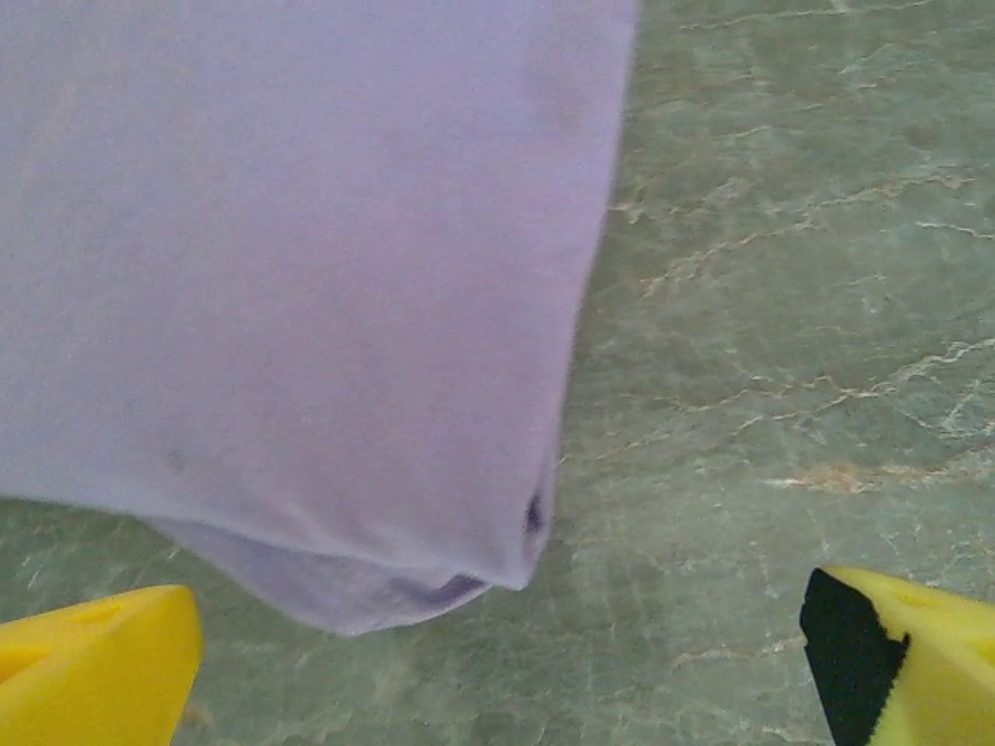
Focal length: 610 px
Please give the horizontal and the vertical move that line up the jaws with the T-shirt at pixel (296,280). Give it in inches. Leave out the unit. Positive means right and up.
-2.2, 0.9

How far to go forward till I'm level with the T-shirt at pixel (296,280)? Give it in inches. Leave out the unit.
3.6

